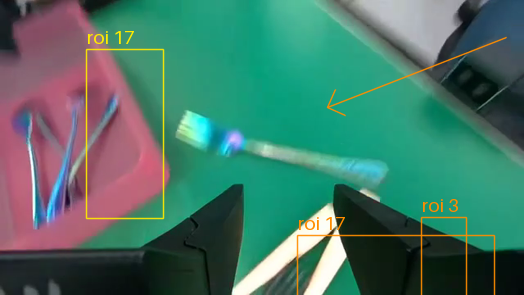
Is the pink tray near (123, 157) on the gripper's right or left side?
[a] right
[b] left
[b]

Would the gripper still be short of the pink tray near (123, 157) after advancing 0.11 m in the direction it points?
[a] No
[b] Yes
[b]

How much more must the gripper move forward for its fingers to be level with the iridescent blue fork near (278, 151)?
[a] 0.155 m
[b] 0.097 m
[a]

